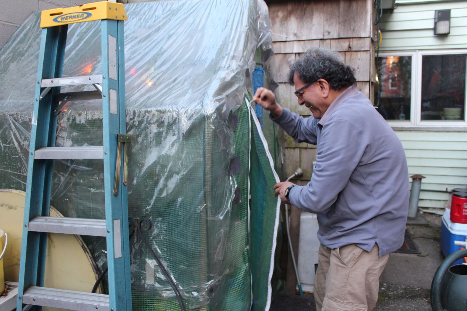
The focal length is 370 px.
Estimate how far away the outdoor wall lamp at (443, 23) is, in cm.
510.2
